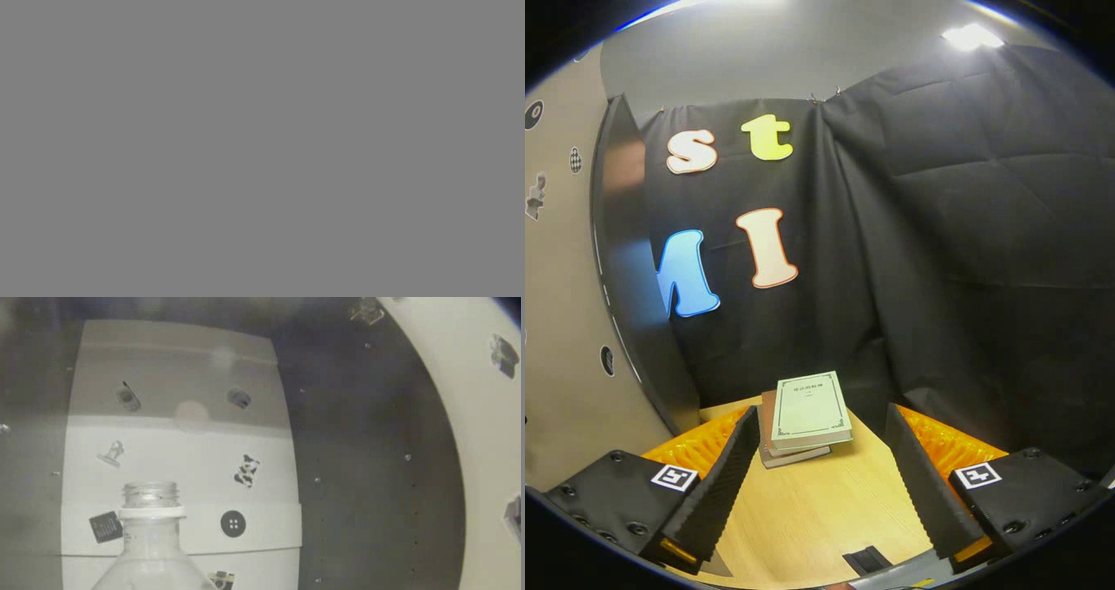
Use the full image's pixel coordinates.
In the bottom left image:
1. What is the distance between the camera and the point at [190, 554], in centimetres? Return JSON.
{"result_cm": 13}
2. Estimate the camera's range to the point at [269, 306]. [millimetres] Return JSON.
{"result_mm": 181}
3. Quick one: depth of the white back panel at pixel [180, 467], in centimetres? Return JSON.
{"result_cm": 15}
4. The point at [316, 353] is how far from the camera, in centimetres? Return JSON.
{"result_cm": 17}
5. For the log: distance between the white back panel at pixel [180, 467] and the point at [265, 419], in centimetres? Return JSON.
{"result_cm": 7}
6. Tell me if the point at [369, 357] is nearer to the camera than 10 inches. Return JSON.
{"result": true}
